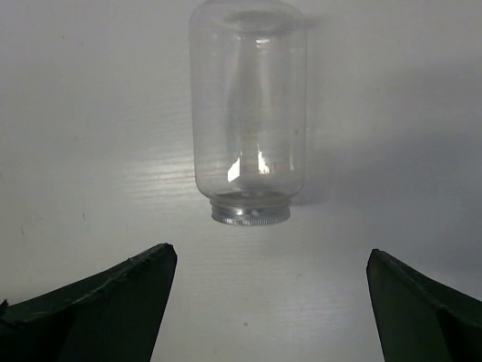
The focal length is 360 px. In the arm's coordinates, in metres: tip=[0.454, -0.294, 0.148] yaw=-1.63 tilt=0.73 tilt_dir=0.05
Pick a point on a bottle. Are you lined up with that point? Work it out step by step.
Bottle: pixel (246, 40)
Where the gripper would land if lowered vertically: (294, 210)
Offset right in the image ≈ -0.034 m
Offset up in the image ≈ 0.120 m
Image right, in the arm's axes = (cos(yaw), sin(yaw)) = (cos(-1.63), sin(-1.63)) = (-0.059, -0.998)
Image up, in the arm's axes = (-sin(yaw), cos(yaw)) = (0.998, -0.059)
Move = offset right × image right + offset up × image up = -0.034 × (-0.059, -0.998) + 0.120 × (0.998, -0.059) = (0.122, 0.027) m
Goal = tip + move = (0.454, -0.294) + (0.122, 0.027) = (0.576, -0.267) m
Distance to move = √(0.122² + 0.027²) = 0.125 m
Lined up (within 0.02 m)? 0.125 ≥ 0.02, so no
